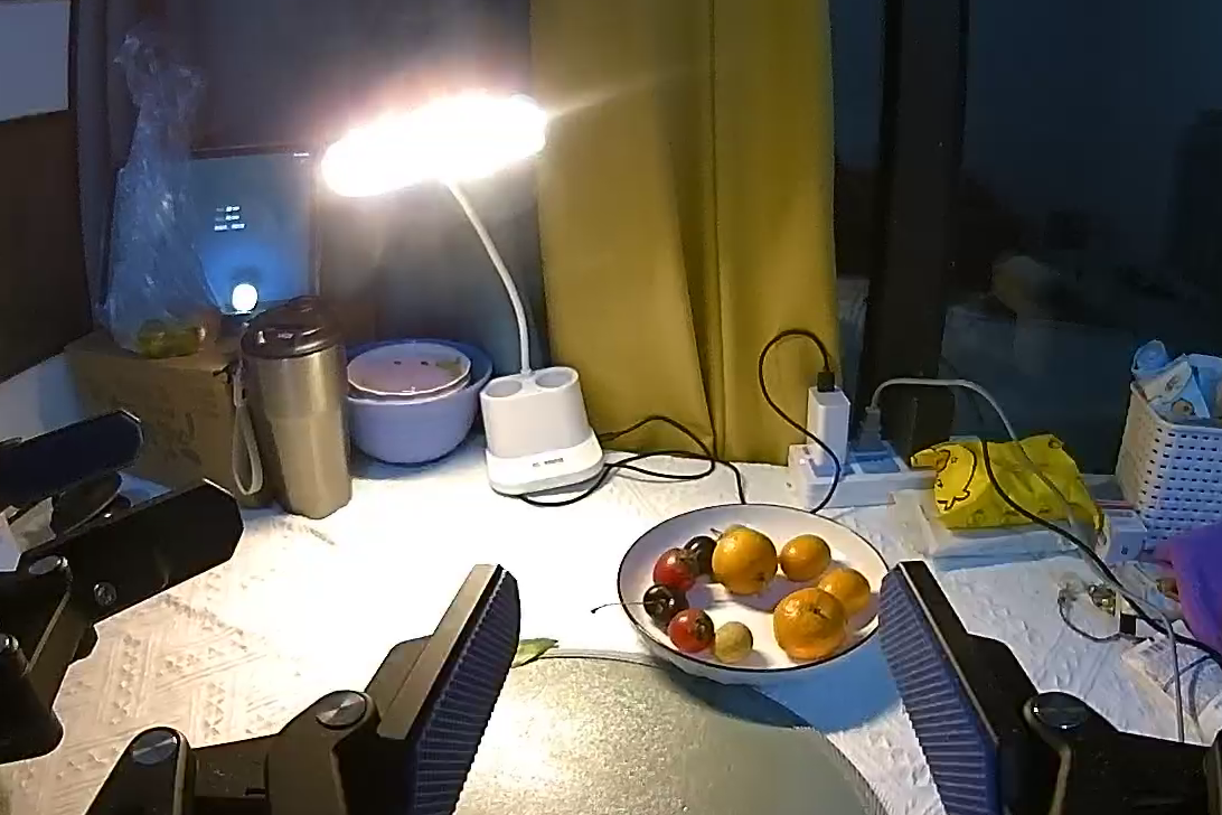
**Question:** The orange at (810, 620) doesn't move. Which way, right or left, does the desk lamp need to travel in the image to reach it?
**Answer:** Right

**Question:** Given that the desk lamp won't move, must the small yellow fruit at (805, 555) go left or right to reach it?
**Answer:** Left

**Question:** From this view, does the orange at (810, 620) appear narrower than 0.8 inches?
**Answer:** No

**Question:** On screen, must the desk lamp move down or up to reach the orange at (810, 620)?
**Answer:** Down

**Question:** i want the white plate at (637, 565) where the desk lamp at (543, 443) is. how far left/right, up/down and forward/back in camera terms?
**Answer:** 3.9 inches to the left / 2.8 inches up / 6.1 inches forward

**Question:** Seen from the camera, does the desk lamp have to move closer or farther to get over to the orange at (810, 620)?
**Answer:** Closer

